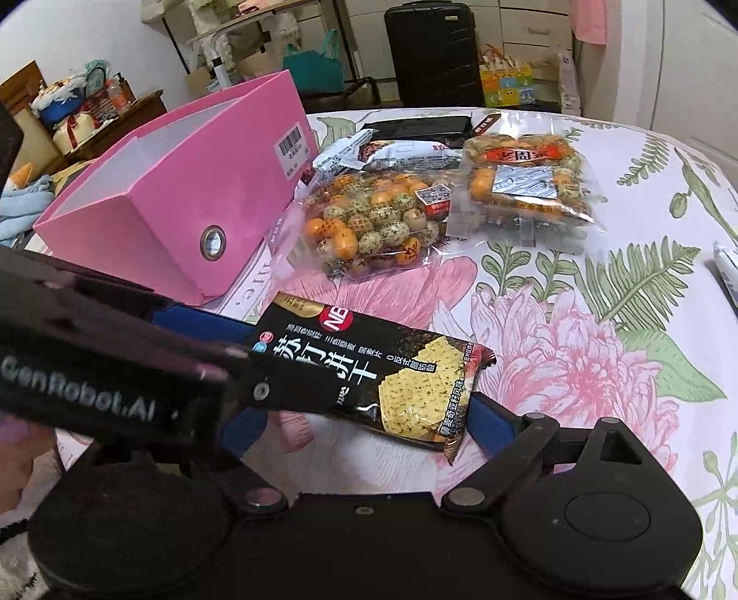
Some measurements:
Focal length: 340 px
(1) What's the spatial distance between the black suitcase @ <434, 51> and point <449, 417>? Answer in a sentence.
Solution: The direct distance between the black suitcase @ <434, 51> and point <449, 417> works out to 1.512 m.
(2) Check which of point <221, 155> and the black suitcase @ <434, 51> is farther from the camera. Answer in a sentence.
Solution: Measured from the camera, the farther of point <221, 155> and the black suitcase @ <434, 51> is the black suitcase @ <434, 51>.
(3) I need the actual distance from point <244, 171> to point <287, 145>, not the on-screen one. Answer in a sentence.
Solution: distance from point <244, 171> to point <287, 145> is roughly 0.062 m
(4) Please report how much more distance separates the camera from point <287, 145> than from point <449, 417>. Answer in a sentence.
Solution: The difference in camera distance, point <287, 145> minus point <449, 417>, is 0.136 m.
